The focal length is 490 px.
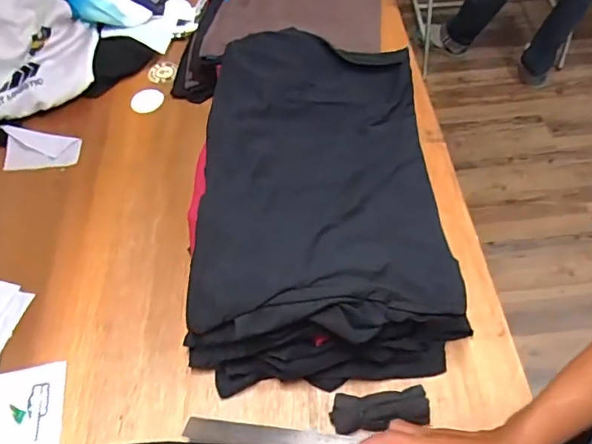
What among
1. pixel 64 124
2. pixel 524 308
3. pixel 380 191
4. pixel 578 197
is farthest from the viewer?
pixel 578 197

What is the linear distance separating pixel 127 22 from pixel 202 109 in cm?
29.1

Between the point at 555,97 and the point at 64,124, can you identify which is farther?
the point at 555,97

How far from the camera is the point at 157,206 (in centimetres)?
91.7

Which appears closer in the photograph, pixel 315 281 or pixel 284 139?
pixel 315 281

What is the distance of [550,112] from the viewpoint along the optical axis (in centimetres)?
205.0

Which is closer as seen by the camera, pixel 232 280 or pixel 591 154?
pixel 232 280

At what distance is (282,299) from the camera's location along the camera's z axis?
603mm

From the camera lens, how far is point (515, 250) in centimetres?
167.4

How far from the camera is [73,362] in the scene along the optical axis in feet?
2.41

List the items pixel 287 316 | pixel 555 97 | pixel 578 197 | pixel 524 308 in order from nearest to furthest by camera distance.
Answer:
1. pixel 287 316
2. pixel 524 308
3. pixel 578 197
4. pixel 555 97

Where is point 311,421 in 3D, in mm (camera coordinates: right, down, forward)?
(22, 271, 668)

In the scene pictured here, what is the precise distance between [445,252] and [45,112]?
0.83 meters

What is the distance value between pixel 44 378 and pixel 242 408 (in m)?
0.29

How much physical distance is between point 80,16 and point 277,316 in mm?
795

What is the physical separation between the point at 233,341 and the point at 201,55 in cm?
56.3

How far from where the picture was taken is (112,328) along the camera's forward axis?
29.93 inches

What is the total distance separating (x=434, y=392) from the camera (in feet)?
2.20

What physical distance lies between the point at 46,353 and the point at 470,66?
2.08m

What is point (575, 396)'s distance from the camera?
1.476 feet

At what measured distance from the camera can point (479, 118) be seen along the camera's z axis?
6.671ft

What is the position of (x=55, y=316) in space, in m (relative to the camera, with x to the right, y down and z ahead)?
(-0.373, 0.146, 0.783)

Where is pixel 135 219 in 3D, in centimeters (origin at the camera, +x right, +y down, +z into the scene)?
(-29.0, -0.5, 90.6)
